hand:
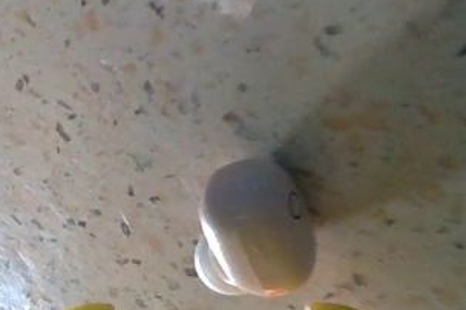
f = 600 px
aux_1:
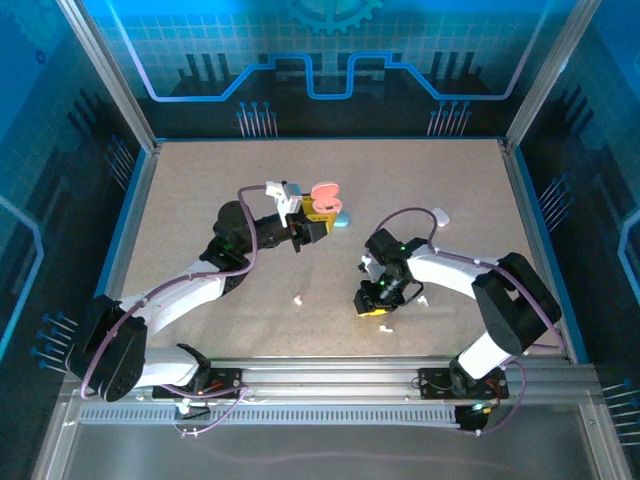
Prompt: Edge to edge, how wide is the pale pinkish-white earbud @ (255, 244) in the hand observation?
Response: 1.7cm

